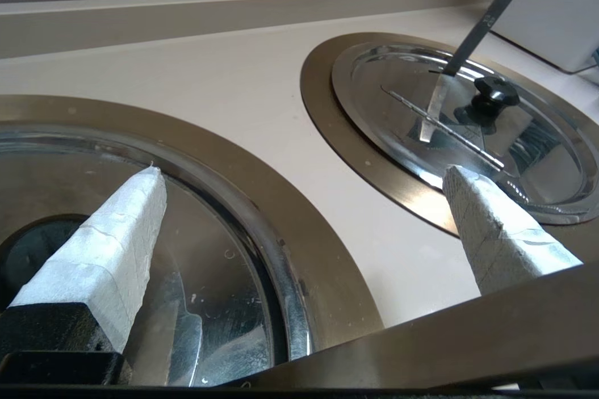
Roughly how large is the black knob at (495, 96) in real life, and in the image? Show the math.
Actual size: about 3.4 cm
Edge pixels: (493, 116), (498, 78)
Size in the image = sqrt((498 - 493)^2 + (116 - 78)^2) = 38 px
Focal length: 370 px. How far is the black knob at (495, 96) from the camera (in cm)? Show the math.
Depth = focal length * actual size / size in the image = 370 * 3.4 / 38 = 33.1 cm
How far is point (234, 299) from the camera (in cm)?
15.6
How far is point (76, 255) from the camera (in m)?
0.093
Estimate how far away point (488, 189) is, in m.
0.118
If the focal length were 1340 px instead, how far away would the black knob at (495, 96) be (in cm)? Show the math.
Depth = focal length * actual size / size in the image = 1340 * 3.4 / 38 = 119.9 cm
